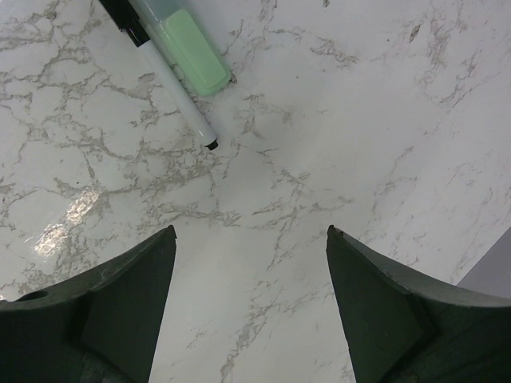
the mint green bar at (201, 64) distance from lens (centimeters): 17
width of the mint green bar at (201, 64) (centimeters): 2
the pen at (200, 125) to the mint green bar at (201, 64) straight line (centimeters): 4
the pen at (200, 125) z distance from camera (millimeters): 193
